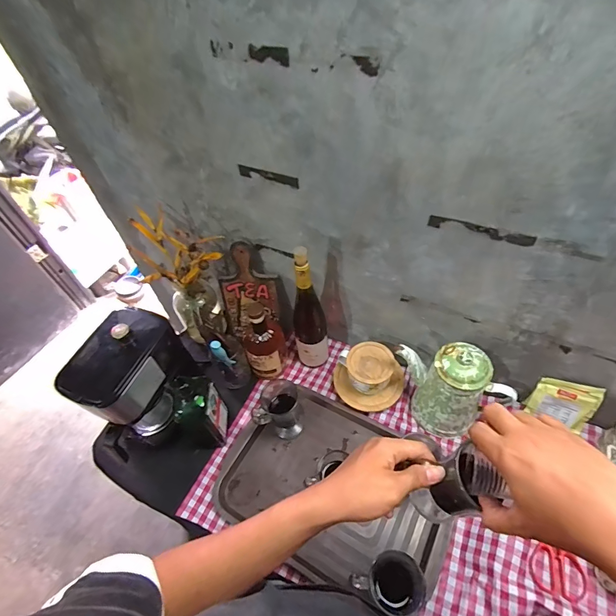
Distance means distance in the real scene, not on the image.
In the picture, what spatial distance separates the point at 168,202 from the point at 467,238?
2.013ft

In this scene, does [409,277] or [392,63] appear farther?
[409,277]

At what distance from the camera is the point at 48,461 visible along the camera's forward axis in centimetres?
132.7

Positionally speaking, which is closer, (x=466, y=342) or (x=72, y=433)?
(x=466, y=342)

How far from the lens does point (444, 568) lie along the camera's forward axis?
61.1 cm

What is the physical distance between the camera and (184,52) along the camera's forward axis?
0.522 m

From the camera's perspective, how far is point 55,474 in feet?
4.317

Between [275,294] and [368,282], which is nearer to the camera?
[368,282]

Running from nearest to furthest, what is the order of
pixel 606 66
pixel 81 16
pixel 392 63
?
pixel 606 66 < pixel 392 63 < pixel 81 16

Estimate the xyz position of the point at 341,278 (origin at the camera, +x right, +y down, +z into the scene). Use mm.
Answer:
(68, -61, 741)

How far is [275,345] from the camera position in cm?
78.3

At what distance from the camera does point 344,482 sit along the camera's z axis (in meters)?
0.353

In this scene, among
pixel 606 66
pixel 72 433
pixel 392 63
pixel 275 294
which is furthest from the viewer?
pixel 72 433

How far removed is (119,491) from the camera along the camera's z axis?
1.293 metres

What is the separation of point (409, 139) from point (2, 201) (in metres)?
2.241

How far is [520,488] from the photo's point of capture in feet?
0.929

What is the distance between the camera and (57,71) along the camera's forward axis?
0.662 m

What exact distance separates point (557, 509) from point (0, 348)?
6.000ft

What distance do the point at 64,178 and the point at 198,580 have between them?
8.916 ft

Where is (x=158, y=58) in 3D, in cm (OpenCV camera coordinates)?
(-22.7, -38.0, 55.2)

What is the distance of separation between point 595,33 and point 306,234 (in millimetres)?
458

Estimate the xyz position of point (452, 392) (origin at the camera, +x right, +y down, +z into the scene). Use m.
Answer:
(0.254, 0.148, 0.635)

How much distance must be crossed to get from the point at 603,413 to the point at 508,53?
2.077 ft
